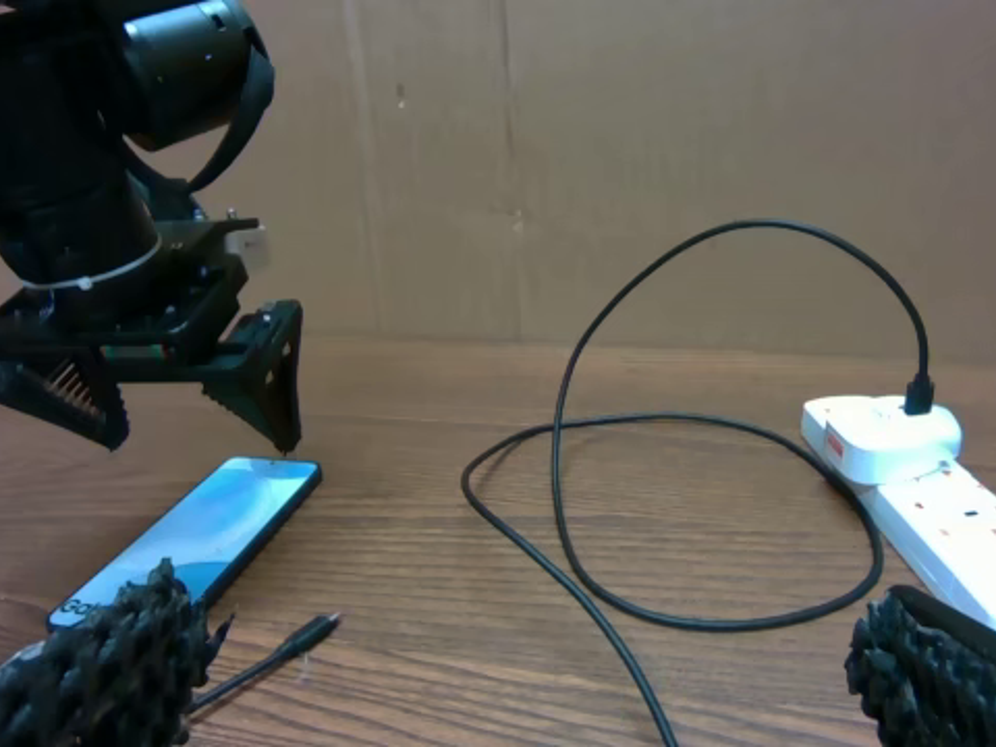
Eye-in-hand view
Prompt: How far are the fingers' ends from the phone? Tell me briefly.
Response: Straight-line range from the fingertips to the phone: 36.7 centimeters.

